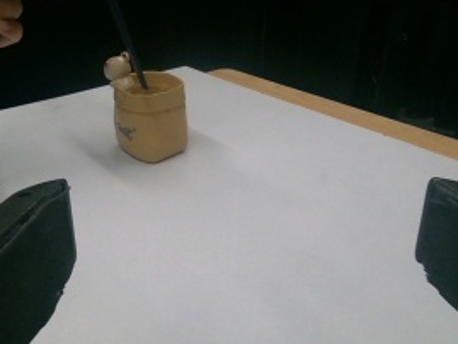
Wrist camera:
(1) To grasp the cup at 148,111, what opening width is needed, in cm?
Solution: 7.5
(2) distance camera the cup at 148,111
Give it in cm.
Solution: 36.4
